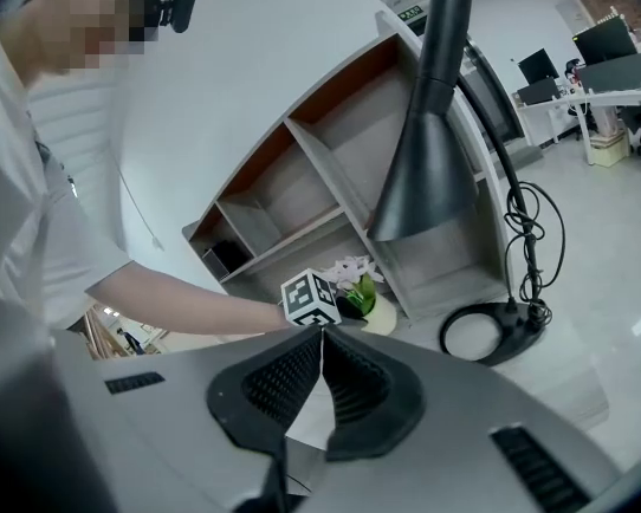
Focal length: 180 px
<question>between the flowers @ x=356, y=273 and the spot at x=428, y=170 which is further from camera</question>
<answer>flowers @ x=356, y=273</answer>
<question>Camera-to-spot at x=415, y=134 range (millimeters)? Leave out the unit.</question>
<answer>142</answer>
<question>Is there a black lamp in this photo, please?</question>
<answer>Yes, there is a black lamp in the photo.</answer>
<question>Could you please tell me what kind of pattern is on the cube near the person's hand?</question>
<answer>Black-and-white square marker patterns</answer>
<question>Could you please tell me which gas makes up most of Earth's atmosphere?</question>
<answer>Nitrogen</answer>
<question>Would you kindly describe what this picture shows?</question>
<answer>A gripper's dark fingers point toward a shelf unit with a potted flowering plant and a desk lamp nearby, while a person in a white shirt reaches in from the left and desks with monitors stand in the background.</answer>
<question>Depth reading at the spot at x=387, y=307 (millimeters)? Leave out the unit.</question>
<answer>406</answer>
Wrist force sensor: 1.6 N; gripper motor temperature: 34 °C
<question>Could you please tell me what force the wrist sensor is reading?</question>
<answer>The wrist force sensor is reading 1.6 N.</answer>
